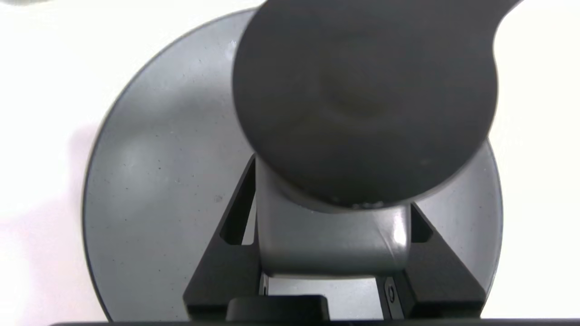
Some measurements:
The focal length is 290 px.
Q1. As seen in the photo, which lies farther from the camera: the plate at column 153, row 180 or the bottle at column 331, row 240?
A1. the plate

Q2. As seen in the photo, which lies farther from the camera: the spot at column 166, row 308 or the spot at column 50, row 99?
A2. the spot at column 50, row 99

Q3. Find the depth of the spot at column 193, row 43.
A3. 17.8 centimeters

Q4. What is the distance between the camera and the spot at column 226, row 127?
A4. 18.2 centimeters

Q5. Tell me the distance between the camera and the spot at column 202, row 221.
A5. 17.6 centimeters

